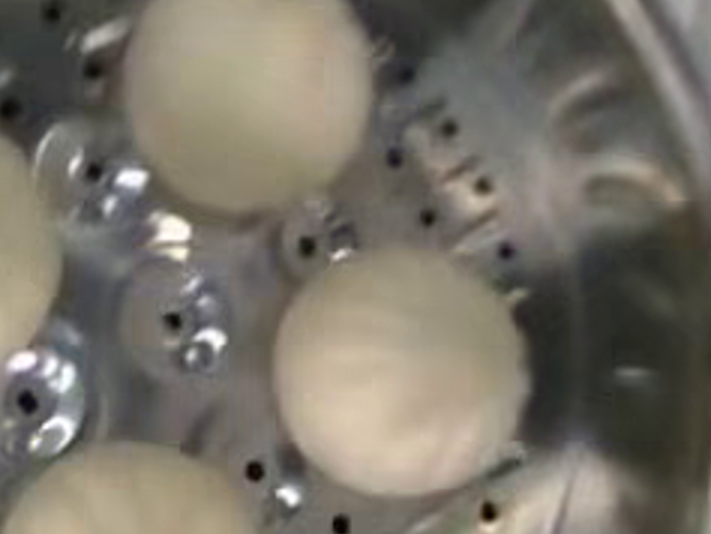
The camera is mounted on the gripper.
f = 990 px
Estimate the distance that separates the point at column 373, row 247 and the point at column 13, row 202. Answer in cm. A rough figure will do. Roughly 12 cm.
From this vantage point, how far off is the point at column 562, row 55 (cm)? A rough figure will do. About 32 cm.
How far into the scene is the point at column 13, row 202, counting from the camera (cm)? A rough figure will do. 24 cm.
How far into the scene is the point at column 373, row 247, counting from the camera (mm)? Roughly 320 mm.
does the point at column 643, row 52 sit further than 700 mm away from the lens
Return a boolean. False
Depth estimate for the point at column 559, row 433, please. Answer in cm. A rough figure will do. I'd estimate 33 cm.
